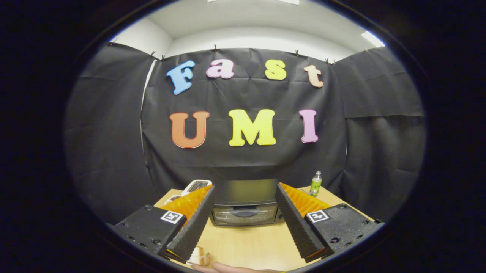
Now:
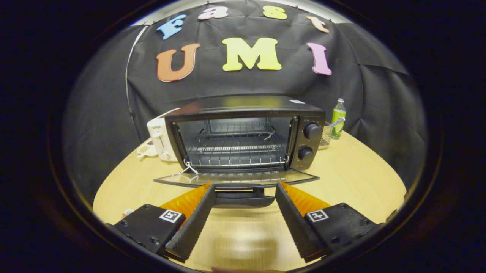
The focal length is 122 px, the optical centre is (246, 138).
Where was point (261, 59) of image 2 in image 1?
[260, 134]
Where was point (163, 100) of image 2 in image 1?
[178, 163]
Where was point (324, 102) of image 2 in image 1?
[310, 164]
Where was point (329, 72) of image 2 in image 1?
[316, 139]
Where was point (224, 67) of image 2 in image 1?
[230, 143]
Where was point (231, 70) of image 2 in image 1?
[235, 146]
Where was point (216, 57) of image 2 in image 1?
[224, 131]
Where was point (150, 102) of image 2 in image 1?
[166, 161]
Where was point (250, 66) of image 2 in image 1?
[250, 143]
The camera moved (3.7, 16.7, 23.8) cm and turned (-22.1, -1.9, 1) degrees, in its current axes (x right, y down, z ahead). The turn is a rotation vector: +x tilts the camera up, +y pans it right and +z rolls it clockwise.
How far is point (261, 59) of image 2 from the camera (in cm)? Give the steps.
Match in image 1: (260, 134)
Lens distortion: too large to triangulate
Depth ~ 55.2 cm
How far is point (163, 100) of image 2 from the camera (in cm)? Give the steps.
Match in image 1: (178, 163)
Lens distortion: too large to triangulate
Depth ~ 57.7 cm
